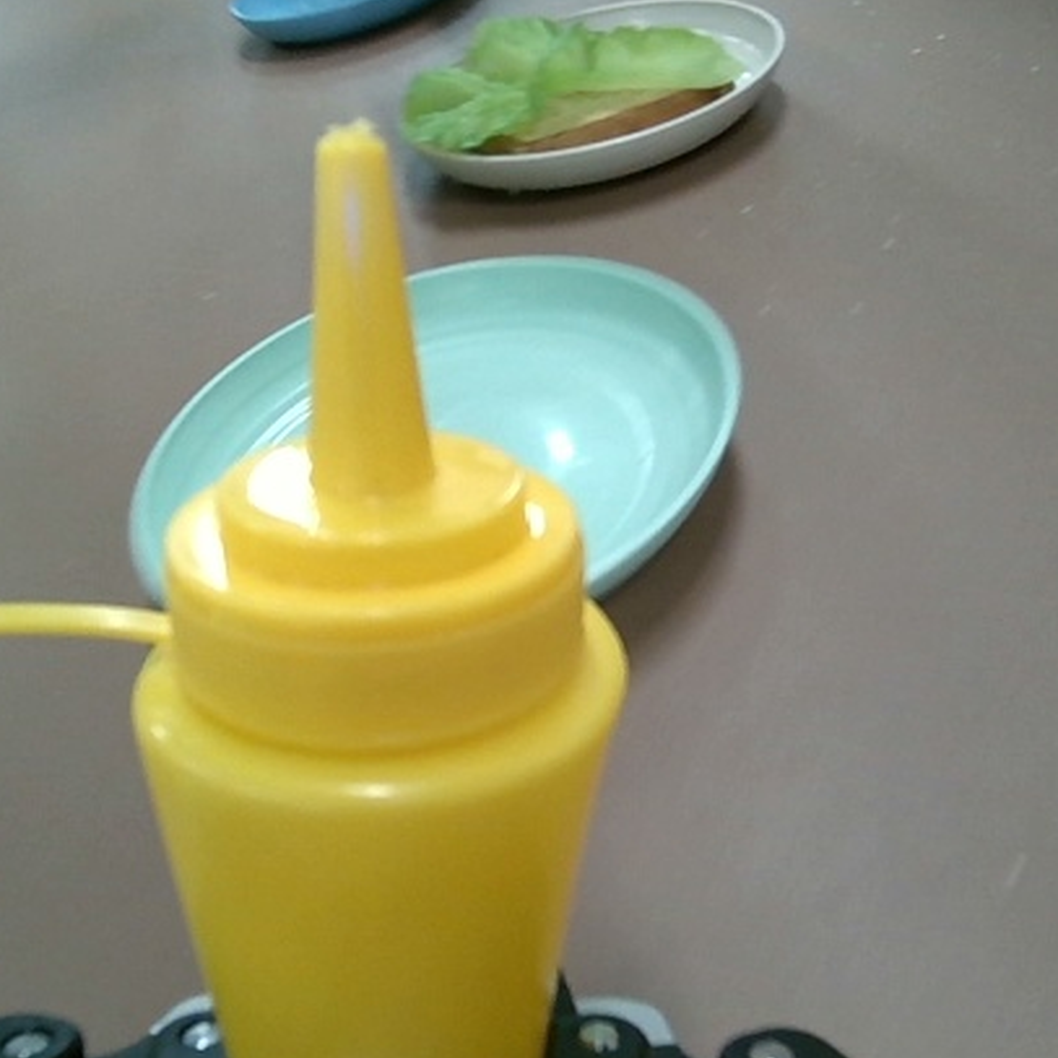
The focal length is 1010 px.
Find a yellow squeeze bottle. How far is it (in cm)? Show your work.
Pixel: (380, 695)
Opposite edges: (172, 639), (613, 729)
Apparent span = sqrt((613 - 172)^2 + (729 - 639)^2) = 450 px
Real span: about 3.8 cm
Distance = focal length * real span / apparent span = 1010 * 3.8 / 450 = 8.5 cm
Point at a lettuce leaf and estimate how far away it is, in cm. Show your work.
Pixel: (518, 71)
Opposite edges: (405, 104), (689, 31)
Apparent span = sqrt((689 - 405)^2 + (104 - 31)^2) = 293 px
Real span: about 14.5 cm
Distance = focal length * real span / apparent span = 1010 * 14.5 / 293 = 50.0 cm
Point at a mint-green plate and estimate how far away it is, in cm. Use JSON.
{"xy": [588, 367], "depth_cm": 35.7}
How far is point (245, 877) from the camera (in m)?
0.08
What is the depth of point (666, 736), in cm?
25.2
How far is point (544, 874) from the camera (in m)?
0.09
